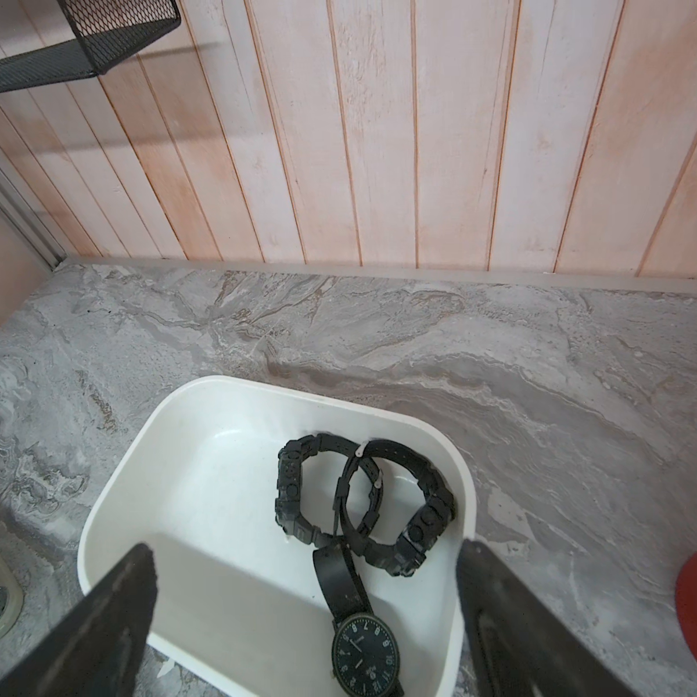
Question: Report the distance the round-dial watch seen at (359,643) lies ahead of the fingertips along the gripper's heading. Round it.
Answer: I'd say 7 centimeters.

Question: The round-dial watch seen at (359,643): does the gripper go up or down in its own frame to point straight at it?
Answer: Move down.

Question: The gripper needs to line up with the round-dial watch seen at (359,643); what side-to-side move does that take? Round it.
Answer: Maybe 3 centimeters to the right.

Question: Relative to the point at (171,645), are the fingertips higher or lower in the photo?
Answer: In the photo, the fingertips appear higher than the point at (171,645).

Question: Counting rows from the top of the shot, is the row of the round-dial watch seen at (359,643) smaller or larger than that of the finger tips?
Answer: The row number is larger for the round-dial watch seen at (359,643).

